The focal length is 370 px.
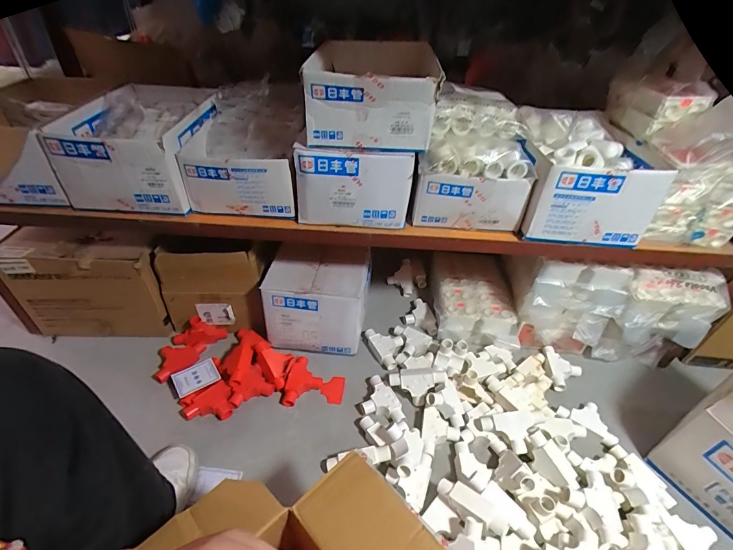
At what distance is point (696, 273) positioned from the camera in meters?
0.714

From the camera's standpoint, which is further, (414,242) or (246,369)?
(246,369)

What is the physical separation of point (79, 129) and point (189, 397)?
50.4 centimetres

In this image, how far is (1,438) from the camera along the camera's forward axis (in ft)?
0.873

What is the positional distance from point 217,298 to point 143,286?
13.9 centimetres

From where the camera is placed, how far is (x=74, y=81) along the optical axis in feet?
2.170

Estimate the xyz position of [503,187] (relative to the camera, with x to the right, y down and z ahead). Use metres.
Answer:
(0.227, -0.145, 0.621)

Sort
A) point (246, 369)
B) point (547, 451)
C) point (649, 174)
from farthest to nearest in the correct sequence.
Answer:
point (246, 369) > point (547, 451) > point (649, 174)

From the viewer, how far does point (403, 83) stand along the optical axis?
0.505 metres

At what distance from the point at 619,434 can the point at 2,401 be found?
0.889 meters

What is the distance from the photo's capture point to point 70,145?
0.532 metres

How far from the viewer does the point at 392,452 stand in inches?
25.19

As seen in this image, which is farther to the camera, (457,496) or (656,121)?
(656,121)

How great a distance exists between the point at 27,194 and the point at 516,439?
913mm

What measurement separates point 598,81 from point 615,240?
0.635 meters

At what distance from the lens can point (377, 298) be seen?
3.391 ft

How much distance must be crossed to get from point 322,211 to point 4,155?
17.19 inches

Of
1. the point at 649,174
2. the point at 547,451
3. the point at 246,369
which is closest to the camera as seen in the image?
the point at 649,174

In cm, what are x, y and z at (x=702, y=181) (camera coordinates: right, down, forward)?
(54.7, -15.1, 60.8)

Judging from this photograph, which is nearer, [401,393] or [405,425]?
[405,425]

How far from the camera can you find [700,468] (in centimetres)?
60.7

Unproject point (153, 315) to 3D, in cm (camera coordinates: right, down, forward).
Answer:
(-45.1, 8.6, 79.1)

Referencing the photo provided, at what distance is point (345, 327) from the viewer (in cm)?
78.0
